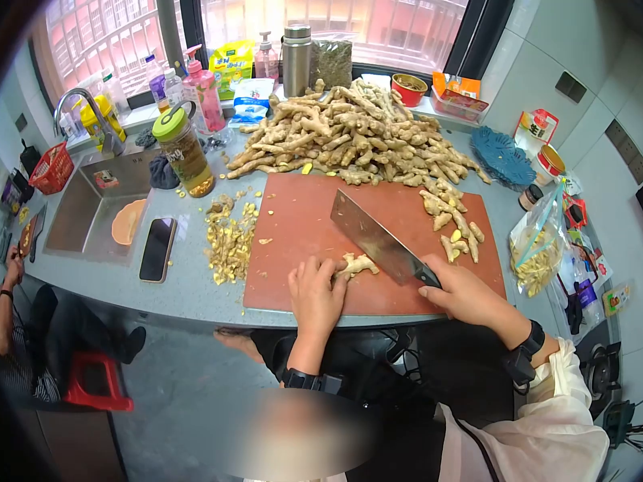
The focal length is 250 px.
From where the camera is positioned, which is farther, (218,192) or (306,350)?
(218,192)

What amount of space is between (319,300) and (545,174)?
0.83 metres

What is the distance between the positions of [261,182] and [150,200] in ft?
1.01

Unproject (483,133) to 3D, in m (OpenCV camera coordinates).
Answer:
(0.541, -0.369, 0.645)

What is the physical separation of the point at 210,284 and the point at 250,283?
0.293 feet

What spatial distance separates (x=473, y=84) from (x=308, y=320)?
3.063ft

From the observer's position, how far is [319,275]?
1.231 feet

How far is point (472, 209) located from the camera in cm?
51.1

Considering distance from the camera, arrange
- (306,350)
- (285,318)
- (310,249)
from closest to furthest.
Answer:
(306,350)
(285,318)
(310,249)

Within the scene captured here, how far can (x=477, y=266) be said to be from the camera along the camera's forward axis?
44.9 cm

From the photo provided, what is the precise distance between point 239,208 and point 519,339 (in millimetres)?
559

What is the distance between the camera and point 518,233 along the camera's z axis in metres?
0.44

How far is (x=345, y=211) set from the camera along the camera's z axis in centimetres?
40.0

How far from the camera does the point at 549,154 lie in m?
0.52

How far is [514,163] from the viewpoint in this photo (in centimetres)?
62.0

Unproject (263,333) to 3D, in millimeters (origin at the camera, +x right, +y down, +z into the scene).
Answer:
(-172, 268, 669)

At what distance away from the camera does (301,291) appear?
38.3 centimetres

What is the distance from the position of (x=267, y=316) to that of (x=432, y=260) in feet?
0.94

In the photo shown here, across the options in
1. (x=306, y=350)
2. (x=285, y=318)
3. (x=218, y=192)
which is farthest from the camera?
(x=218, y=192)

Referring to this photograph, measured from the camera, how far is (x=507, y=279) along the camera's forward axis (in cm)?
44.3

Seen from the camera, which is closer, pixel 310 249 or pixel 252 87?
pixel 310 249

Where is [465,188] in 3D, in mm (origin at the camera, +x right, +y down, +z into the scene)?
(385, -142, 572)
